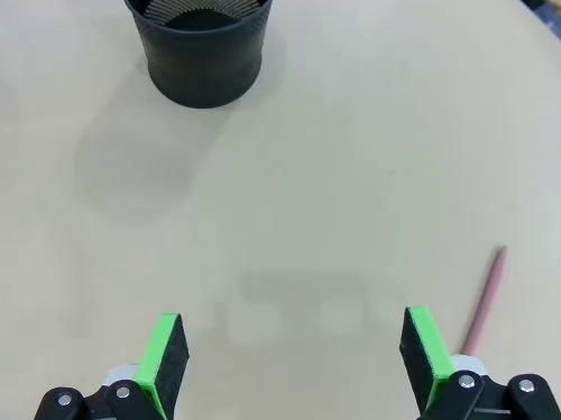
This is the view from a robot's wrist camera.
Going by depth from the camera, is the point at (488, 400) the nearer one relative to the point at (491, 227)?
yes

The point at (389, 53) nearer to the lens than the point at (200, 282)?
no

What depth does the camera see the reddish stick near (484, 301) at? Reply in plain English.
I'd say 280 millimetres.

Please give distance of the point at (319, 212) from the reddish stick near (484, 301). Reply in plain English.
I get 147 millimetres.

